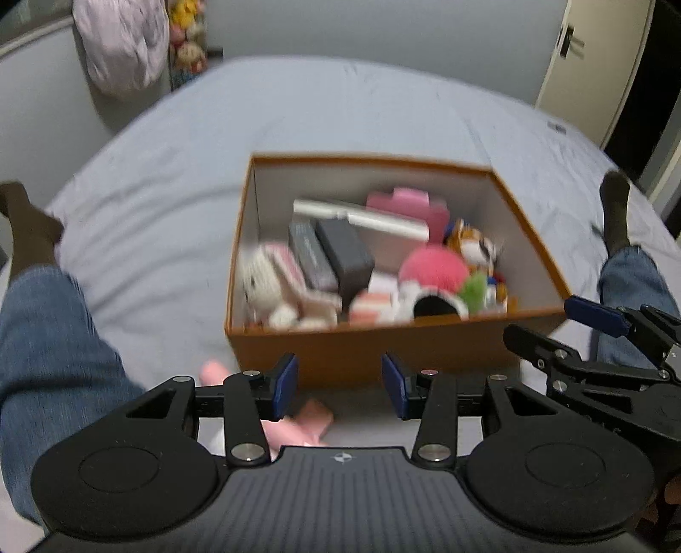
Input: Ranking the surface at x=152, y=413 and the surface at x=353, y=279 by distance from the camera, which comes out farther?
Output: The surface at x=353, y=279
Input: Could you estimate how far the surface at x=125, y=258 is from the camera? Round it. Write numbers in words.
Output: Thirty-six centimetres
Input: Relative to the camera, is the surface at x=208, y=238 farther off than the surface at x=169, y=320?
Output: Yes
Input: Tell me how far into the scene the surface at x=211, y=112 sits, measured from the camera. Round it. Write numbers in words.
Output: Sixty-eight centimetres
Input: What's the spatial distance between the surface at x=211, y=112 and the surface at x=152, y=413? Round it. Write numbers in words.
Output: Eighty-two centimetres
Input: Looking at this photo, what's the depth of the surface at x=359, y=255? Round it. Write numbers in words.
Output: Thirty-one centimetres
